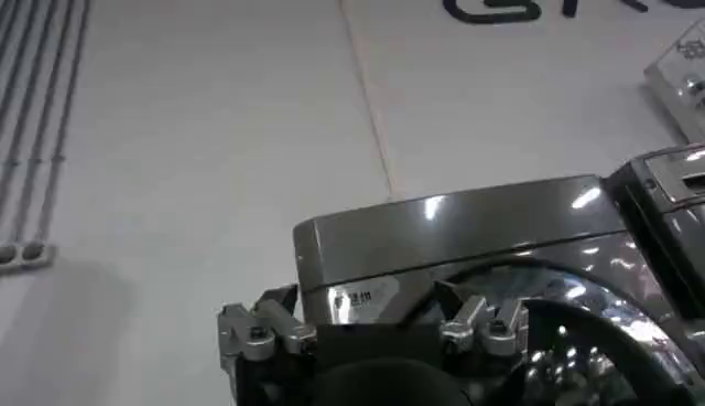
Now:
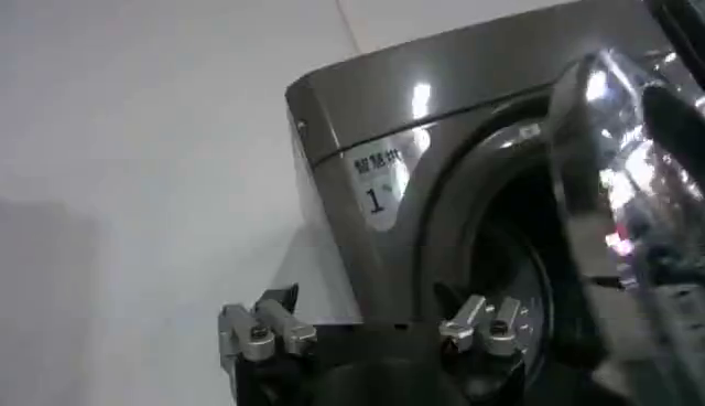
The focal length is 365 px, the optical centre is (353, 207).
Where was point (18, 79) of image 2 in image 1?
[110, 161]
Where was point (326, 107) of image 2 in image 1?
[322, 249]
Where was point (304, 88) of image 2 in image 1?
[309, 230]
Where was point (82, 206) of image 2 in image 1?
[128, 272]
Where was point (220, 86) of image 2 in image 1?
[264, 183]
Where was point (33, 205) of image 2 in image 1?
[92, 265]
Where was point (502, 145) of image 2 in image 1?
hidden
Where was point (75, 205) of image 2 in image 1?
[123, 270]
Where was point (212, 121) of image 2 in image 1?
[250, 213]
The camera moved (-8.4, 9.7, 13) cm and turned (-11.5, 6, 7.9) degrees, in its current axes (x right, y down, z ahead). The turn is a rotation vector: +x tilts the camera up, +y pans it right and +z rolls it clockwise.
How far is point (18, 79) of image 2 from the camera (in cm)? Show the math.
Match in image 1: (110, 161)
Lens distortion: small
Without the rotation = (110, 161) rotated by (11.5, -6, -7.9) degrees = (29, 118)
Parallax in y = 118 - 79 = 39 px
Pixels from centre = 118 - 207 = -89 px
Depth = (focal length * move down - pixels from centre * move ahead) / parallax = (365 * 9.7 - (-89) * 13) / 39 = (3540.5 - (-1157)) / 39 = 4697.5 / 39 = 120.4 cm
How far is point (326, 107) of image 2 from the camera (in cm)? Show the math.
Match in image 1: (322, 249)
Lens distortion: small
Without the rotation = (322, 249) rotated by (11.5, -6, -7.9) degrees = (284, 182)
Parallax in y = 182 - 107 = 75 px
Pixels from centre = 182 - 207 = -25 px
Depth = (focal length * move down - pixels from centre * move ahead) / parallax = (365 * 9.7 - (-25) * 13) / 75 = (3540.5 - (-325)) / 75 = 3865.5 / 75 = 51.5 cm
